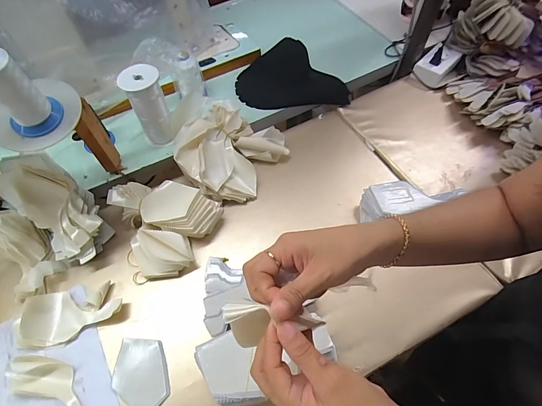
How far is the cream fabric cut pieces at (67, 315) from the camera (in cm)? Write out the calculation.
Endpoints: (15, 327), (121, 305)
Real size ≈ 19.3 cm
Size in the image = √((121 − 15)² + (327 − 305)²) = 108 px
Focal length ≈ 320 px
Depth = focal length × real size / size in the image = 320 × 19.3 / 108 = 57.2 cm
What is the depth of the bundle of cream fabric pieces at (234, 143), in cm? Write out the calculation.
Endpoints: (176, 136), (256, 197)
Real size ≈ 21.9 cm
Size in the image = √((256 − 176)² + (197 − 136)²) = 101 px
Depth = focal length × real size / size in the image = 320 × 21.9 / 101 = 69.4 cm
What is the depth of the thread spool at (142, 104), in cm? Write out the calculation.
Endpoints: (128, 66), (171, 142)
Real size ≈ 18.8 cm
Size in the image = √((171 − 128)² + (142 − 66)²) = 87 px
Depth = focal length × real size / size in the image = 320 × 18.8 / 87 = 69.1 cm
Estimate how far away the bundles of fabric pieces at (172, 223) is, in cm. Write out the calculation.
Endpoints: (107, 203), (221, 204)
Real size ≈ 21.9 cm
Size in the image = √((221 − 107)² + (204 − 203)²) = 114 px
Depth = focal length × real size / size in the image = 320 × 21.9 / 114 = 61.5 cm
